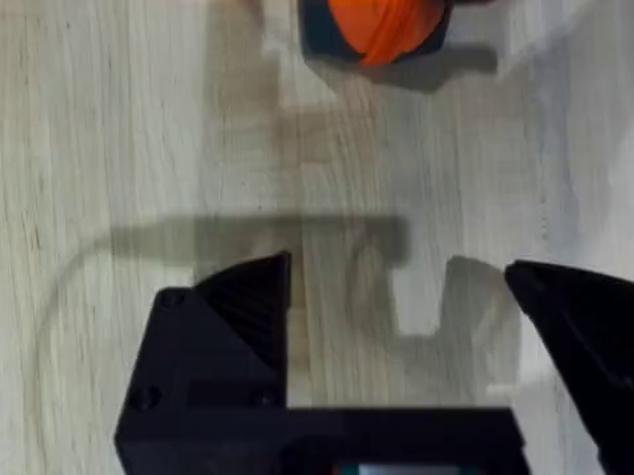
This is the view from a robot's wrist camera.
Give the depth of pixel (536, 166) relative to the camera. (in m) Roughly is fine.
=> Roughly 0.28 metres.
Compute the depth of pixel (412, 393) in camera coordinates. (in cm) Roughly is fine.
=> Around 27 centimetres.
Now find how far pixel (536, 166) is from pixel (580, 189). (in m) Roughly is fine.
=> Straight line: 0.03 metres.
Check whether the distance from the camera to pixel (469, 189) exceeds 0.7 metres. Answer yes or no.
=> no
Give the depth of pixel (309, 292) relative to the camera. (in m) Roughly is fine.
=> I'd say 0.27 metres.
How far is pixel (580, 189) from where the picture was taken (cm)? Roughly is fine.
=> Approximately 29 centimetres.
